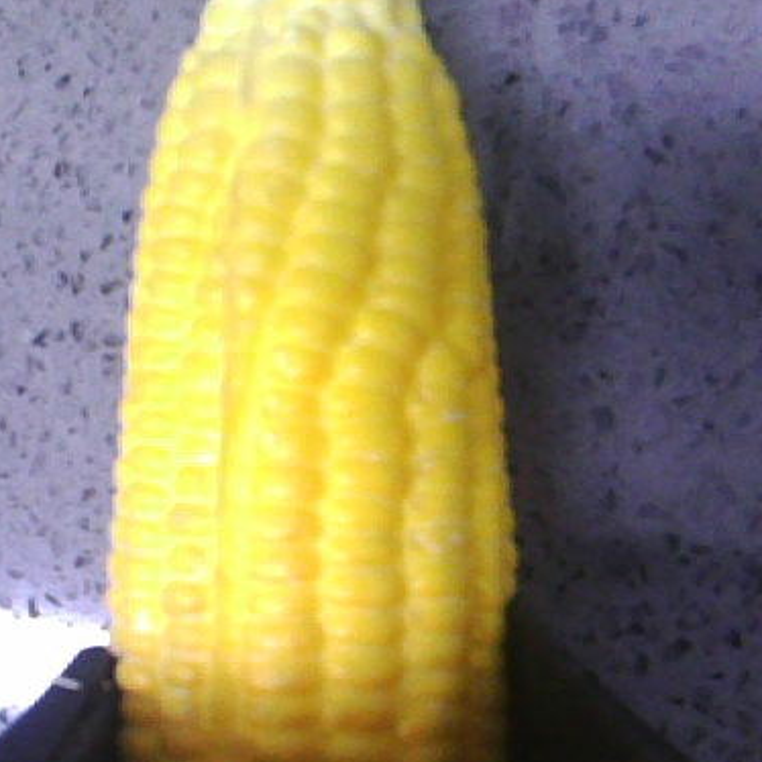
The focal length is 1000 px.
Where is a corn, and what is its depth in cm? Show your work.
Pixel: (312, 559)
Edge pixels: (118, 467), (503, 465)
Span in the image = √((503 - 118)² + (467 - 465)²) = 385 px
True span ≈ 4.1 cm
Distance from the camera = focal length · true span / span in the image = 1000 · 4.1 / 385 = 10.6 cm
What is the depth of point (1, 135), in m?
0.156
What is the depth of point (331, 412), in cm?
10.3
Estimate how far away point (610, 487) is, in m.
0.138
